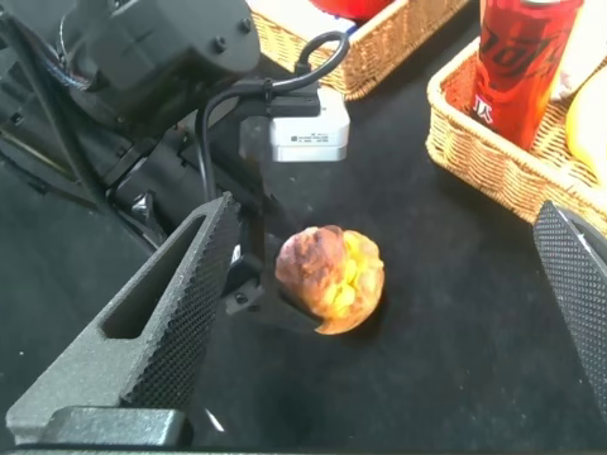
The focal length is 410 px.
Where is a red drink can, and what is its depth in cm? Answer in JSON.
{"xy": [527, 25], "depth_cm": 23.2}
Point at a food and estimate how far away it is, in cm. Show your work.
Pixel: (328, 260)
Edges: (302, 231), (368, 315)
Size in pixels = √((368 - 302)² + (315 - 231)²) = 107 px
Physical size ≈ 7.3 cm
Distance = focal length · physical size / size in pixels = 410 · 7.3 / 107 = 28.0 cm
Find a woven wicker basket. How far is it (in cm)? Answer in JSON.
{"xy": [491, 164], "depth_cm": 30.8}
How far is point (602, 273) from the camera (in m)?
0.093
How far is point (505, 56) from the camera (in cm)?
25.7
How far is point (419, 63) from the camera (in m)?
0.422
